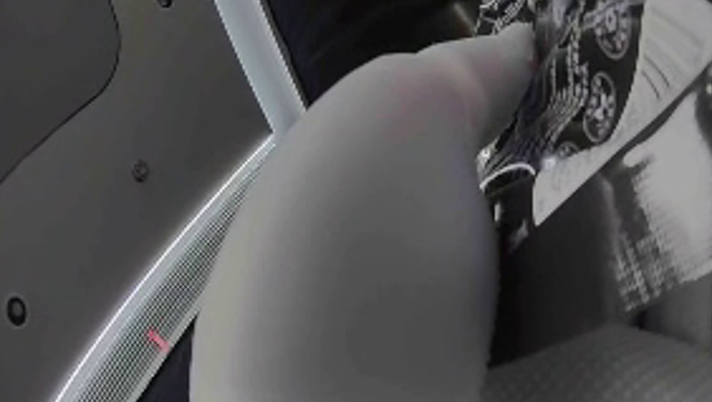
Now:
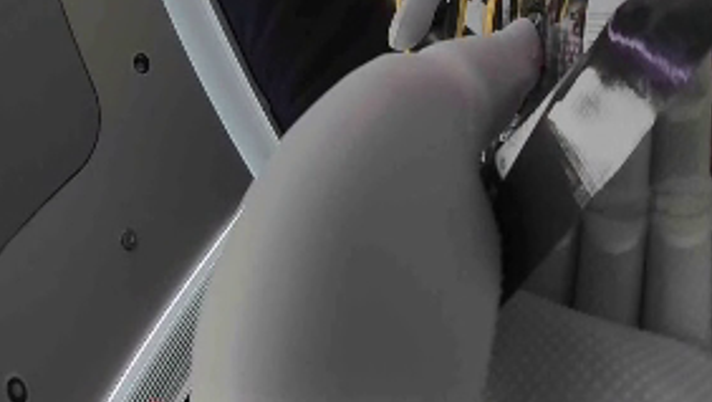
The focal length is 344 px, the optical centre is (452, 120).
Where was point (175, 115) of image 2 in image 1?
[194, 52]
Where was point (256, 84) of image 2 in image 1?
[277, 31]
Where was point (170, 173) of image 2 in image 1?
[185, 109]
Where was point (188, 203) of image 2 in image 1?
[200, 141]
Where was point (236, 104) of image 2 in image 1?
[256, 49]
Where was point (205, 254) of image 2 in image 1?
[214, 193]
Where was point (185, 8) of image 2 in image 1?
out of view
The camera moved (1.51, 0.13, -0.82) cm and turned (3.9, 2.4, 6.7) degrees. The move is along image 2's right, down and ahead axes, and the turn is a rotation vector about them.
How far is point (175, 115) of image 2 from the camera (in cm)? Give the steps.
Match in image 1: (194, 52)
Lens distortion: too large to triangulate
Depth by eye ≈ 125.6 cm
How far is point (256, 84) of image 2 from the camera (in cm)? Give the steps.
Match in image 1: (277, 31)
Lens distortion: too large to triangulate
Depth by eye ≈ 164.9 cm
